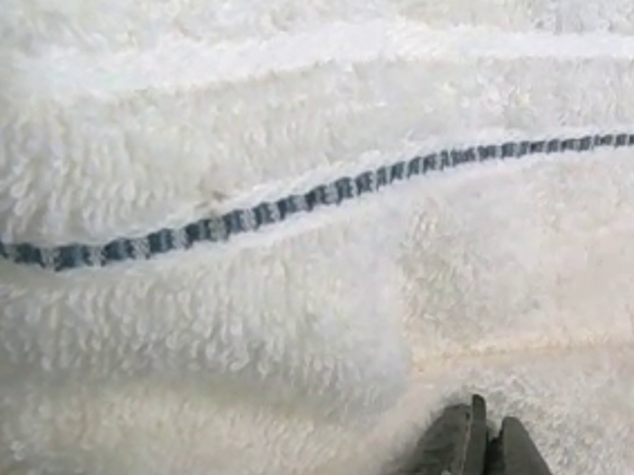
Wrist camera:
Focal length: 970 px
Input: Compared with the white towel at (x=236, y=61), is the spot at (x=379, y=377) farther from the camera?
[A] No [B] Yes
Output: B
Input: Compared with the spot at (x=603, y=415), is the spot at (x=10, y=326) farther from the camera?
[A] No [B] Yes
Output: A
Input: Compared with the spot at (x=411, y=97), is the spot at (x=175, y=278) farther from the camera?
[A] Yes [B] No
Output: B
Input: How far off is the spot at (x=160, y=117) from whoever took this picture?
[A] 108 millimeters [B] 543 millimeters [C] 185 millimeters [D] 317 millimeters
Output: A
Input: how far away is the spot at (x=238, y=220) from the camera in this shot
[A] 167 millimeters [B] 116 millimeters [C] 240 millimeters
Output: B
